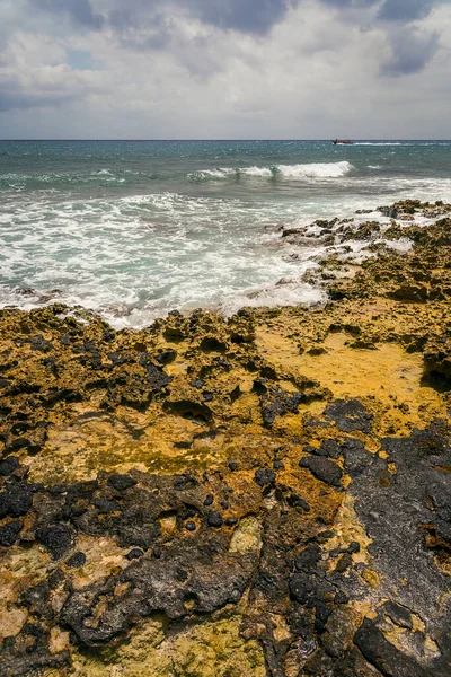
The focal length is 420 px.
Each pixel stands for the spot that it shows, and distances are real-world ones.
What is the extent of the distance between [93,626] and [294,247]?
13384 mm

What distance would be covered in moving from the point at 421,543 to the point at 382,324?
5.14 m

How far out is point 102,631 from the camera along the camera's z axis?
3324mm

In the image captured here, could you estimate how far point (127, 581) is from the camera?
3.68m

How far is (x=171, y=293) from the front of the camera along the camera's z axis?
10.9 metres

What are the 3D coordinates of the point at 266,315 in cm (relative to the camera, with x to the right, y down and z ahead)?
(90, -50, 914)

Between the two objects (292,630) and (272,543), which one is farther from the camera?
(272,543)

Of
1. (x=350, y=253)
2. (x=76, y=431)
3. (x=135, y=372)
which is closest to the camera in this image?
(x=76, y=431)

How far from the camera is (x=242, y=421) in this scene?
5863mm

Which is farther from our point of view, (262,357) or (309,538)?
(262,357)

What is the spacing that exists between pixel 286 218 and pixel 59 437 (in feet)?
55.3

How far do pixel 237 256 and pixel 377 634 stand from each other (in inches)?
466

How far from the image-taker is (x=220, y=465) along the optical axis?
16.6ft

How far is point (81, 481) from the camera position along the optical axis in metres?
4.81

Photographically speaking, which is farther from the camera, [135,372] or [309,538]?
[135,372]

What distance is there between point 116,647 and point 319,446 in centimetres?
311

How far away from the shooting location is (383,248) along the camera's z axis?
1402 centimetres

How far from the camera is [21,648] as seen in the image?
3.24 m

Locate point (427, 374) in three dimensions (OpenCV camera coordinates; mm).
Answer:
(3257, 572, 6734)

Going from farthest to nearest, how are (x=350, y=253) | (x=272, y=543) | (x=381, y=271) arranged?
(x=350, y=253)
(x=381, y=271)
(x=272, y=543)

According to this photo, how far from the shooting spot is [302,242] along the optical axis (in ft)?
51.0

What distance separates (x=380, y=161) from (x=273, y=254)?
58081 millimetres

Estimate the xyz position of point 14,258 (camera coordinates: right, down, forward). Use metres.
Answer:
(-6.82, -2.56, 13.49)
